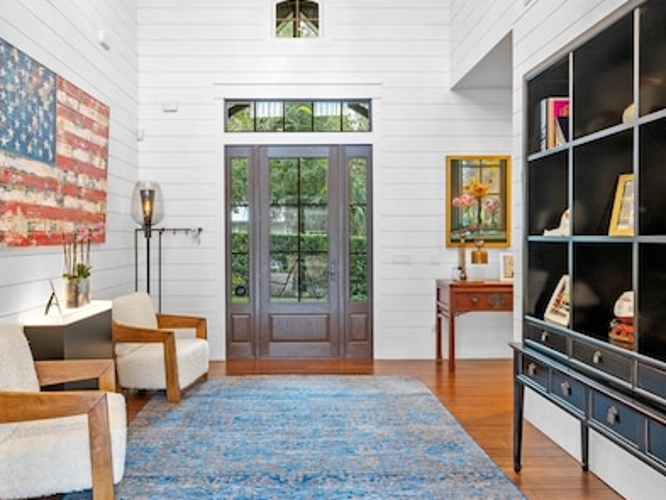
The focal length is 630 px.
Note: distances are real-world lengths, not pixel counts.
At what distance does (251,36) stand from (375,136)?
1.63m

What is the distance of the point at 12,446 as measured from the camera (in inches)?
108

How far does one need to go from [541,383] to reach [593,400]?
1.74ft

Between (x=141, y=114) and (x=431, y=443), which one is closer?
(x=431, y=443)

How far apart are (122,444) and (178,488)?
0.38m

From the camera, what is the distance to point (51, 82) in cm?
407

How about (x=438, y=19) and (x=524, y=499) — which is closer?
(x=524, y=499)

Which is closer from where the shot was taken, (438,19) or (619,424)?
(619,424)

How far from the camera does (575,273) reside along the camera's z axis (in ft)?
9.36

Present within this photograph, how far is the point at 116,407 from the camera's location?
3.02m

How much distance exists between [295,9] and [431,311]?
3.43m

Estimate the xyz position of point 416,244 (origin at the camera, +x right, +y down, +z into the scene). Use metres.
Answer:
(0.85, -0.06, 6.48)

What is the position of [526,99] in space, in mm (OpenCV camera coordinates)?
(1009, -793, 3326)

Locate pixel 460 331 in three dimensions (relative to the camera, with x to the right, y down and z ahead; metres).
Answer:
(1.28, 0.82, 6.47)

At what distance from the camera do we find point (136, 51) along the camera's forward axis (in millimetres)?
6224

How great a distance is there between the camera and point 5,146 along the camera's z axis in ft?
11.2

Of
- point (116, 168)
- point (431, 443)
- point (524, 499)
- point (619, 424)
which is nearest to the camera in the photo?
point (619, 424)

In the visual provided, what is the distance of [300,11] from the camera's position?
6470mm

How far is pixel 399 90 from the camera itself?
6.44 m

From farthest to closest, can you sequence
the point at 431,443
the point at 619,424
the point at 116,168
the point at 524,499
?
1. the point at 116,168
2. the point at 431,443
3. the point at 524,499
4. the point at 619,424

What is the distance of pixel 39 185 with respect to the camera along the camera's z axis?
152 inches

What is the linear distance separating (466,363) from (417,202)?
1.68 meters

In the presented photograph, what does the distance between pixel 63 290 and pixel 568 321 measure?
10.5 ft
